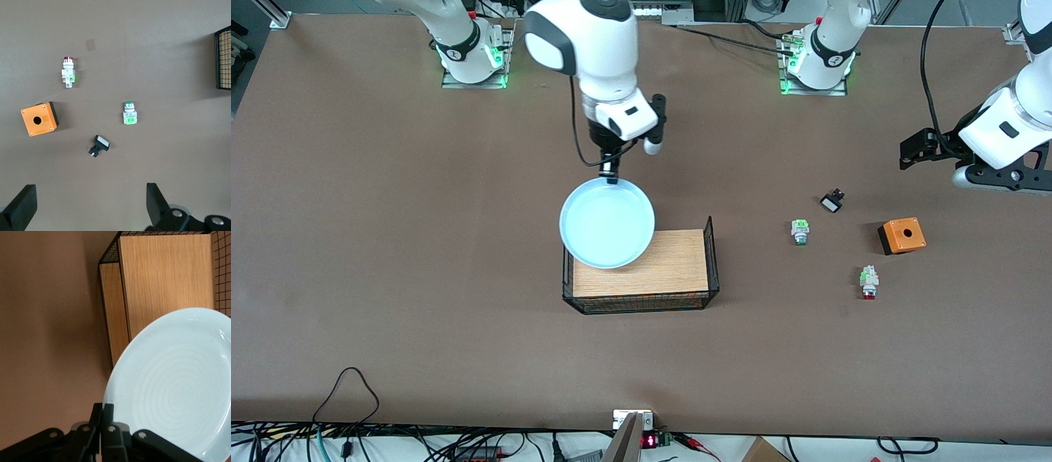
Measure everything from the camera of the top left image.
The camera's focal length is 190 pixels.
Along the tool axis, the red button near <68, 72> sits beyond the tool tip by 35.4 cm.
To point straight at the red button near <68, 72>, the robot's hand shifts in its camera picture up.
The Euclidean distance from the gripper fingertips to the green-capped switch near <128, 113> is 38.5 cm.
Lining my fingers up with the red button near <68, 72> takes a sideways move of 8.7 cm left.
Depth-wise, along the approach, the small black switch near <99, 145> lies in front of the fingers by 38.2 cm.
